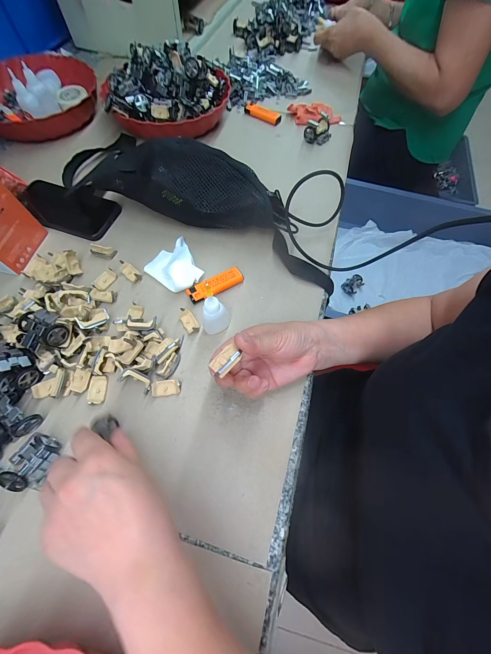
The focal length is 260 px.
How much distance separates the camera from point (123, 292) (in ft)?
1.227

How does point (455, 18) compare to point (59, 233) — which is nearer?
point (59, 233)

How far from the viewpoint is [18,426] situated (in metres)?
0.279

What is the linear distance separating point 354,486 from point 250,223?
1.142 ft

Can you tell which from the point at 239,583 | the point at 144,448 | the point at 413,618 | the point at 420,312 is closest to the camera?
the point at 413,618

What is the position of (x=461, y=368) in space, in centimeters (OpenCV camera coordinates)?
(14.8, 2.8, 18.0)

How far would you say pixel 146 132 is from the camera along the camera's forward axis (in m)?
0.496

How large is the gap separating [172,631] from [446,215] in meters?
0.930

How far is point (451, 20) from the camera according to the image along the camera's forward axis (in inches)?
18.37

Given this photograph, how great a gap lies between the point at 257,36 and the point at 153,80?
434 millimetres

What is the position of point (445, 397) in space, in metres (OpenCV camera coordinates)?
(0.140, 0.049, 0.184)

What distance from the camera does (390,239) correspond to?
28.98 inches

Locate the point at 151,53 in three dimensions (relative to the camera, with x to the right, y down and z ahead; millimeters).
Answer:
(-172, -499, 479)

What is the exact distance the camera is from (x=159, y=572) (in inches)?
6.53

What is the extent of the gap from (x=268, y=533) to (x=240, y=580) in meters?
0.044

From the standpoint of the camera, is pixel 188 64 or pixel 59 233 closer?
pixel 59 233

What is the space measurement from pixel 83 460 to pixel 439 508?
0.241 m

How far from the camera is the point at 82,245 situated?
1.335ft

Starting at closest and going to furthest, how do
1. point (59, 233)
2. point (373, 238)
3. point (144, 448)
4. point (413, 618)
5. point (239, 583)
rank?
point (413, 618), point (239, 583), point (144, 448), point (59, 233), point (373, 238)

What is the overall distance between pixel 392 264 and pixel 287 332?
623 mm

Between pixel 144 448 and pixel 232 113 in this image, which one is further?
pixel 232 113

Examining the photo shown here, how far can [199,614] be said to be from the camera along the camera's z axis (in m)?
0.163

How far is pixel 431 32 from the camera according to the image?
21.51 inches
